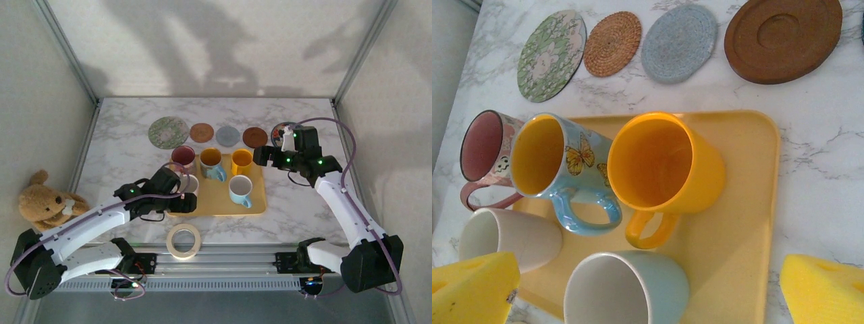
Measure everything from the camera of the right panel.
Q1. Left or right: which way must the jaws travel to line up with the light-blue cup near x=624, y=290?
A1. I'm going with left.

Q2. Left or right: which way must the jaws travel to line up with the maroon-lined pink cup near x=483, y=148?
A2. I'm going with left.

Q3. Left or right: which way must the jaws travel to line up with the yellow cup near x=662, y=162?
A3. I'm going with right.

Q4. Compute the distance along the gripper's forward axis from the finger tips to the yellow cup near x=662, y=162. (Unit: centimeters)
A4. That'd be 20.4 centimeters.

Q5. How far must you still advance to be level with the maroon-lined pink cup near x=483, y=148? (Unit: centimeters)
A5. Estimated 24.5 centimeters.

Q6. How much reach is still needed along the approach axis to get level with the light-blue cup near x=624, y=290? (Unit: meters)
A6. 0.119 meters or so.

